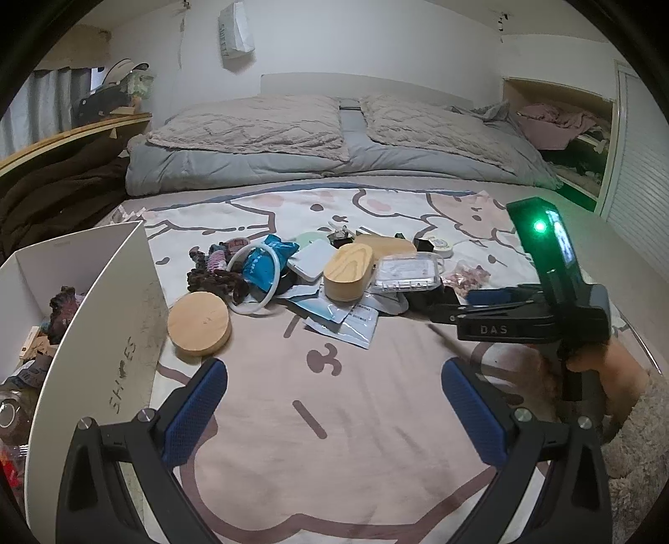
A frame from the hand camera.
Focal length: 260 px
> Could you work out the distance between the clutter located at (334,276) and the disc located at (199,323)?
Somewhere around 142 mm.
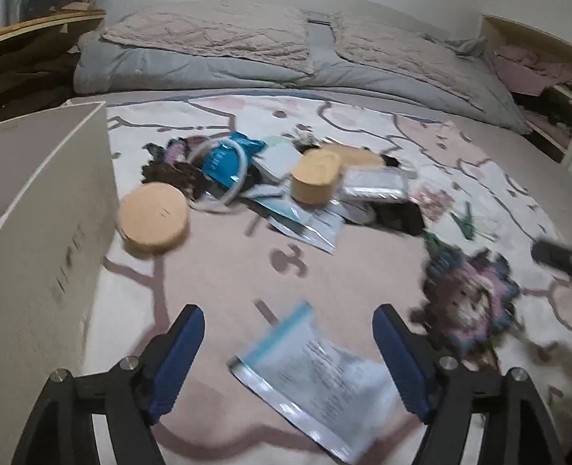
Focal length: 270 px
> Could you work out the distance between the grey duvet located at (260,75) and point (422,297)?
Somewhere around 734 mm.
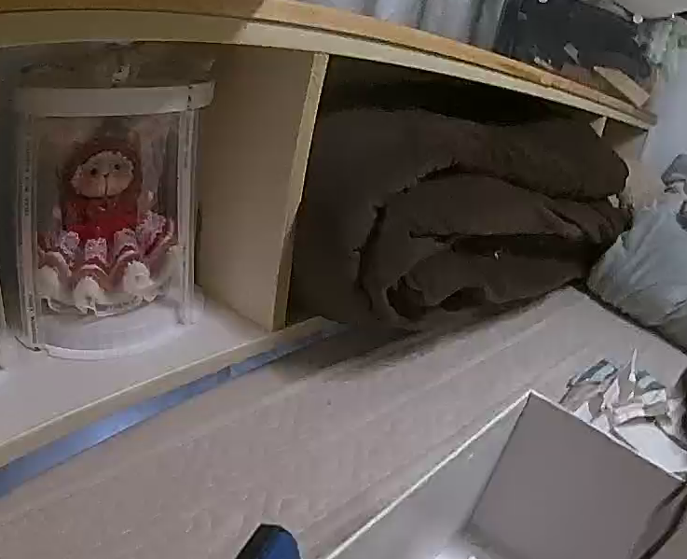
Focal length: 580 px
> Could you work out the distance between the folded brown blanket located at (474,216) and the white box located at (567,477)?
Somewhere around 282 mm.
